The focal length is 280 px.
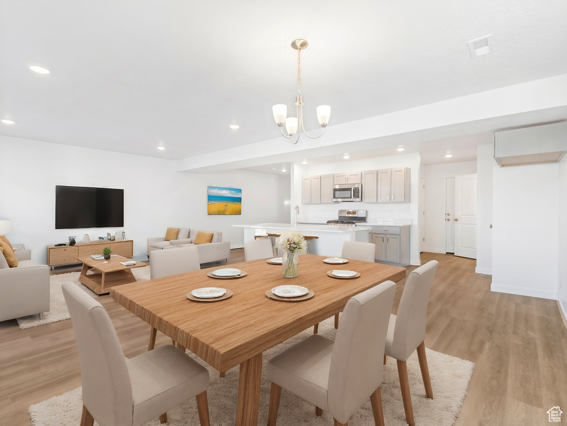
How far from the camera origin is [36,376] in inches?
81.7

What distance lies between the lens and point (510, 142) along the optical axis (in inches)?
134

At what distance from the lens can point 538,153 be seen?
3260 mm

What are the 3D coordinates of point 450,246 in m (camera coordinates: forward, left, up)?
(7.43, -4.42, -0.89)

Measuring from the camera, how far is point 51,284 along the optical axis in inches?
172

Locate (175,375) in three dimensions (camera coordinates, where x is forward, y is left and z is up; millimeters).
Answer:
(1306, 499, -753)

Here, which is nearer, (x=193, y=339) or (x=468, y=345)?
(x=193, y=339)

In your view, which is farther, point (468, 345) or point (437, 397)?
point (468, 345)

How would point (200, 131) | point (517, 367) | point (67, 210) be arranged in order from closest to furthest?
point (517, 367) < point (200, 131) < point (67, 210)

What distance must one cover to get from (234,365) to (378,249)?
5.71 meters

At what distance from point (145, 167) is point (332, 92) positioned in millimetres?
5422

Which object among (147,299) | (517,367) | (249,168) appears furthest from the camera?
(249,168)

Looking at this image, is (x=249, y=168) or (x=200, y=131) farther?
(x=249, y=168)

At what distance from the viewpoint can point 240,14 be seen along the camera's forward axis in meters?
1.86

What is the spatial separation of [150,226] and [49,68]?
480cm

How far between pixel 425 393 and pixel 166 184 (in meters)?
6.94

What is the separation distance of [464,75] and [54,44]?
3.54 m

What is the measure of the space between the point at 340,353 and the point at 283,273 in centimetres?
94

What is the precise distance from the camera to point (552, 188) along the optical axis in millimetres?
3703

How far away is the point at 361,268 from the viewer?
2.38 m

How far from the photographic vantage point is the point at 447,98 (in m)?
3.19

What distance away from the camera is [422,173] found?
759cm

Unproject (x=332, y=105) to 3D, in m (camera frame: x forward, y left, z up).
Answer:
(3.42, -0.60, 1.31)
